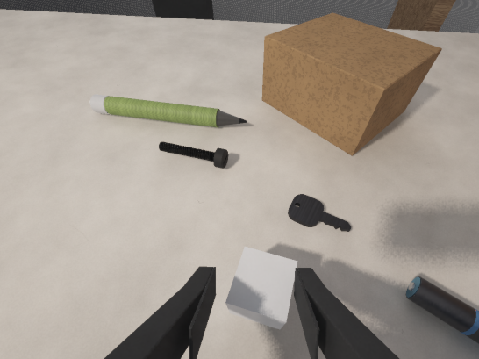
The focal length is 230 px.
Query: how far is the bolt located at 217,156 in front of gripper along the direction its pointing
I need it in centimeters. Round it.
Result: 8
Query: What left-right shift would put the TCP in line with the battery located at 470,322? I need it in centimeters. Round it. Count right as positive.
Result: +11
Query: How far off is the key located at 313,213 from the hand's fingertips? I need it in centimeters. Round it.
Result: 7
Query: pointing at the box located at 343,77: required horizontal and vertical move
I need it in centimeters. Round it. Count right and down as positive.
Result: [+6, -12]
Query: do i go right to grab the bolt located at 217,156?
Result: nope
